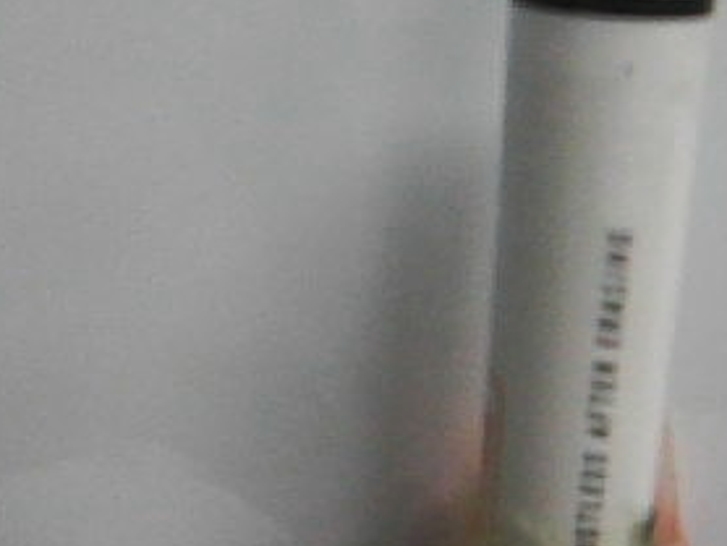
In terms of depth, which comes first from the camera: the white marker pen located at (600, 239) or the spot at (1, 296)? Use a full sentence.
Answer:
Comparing how far the white marker pen located at (600, 239) and the spot at (1, 296) are from the camera, the nearer is the white marker pen located at (600, 239).
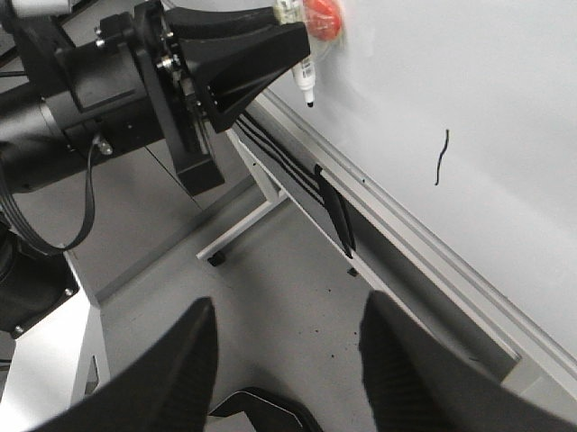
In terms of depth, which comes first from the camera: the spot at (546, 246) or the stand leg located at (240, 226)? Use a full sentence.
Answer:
Comparing how far the spot at (546, 246) and the stand leg located at (240, 226) are from the camera, the nearer is the spot at (546, 246).
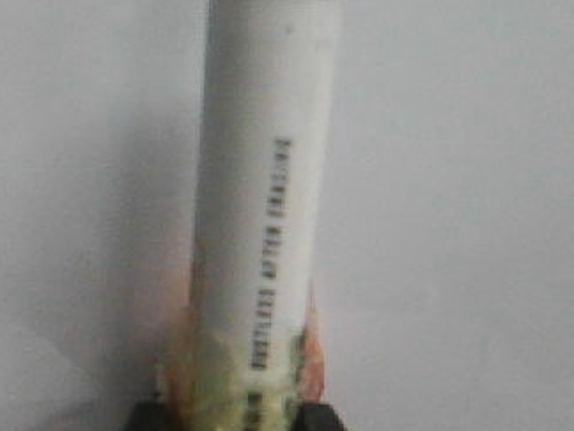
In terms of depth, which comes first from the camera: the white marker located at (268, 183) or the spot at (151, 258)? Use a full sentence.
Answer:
Comparing how far the white marker located at (268, 183) and the spot at (151, 258) are from the camera, the nearer is the white marker located at (268, 183).
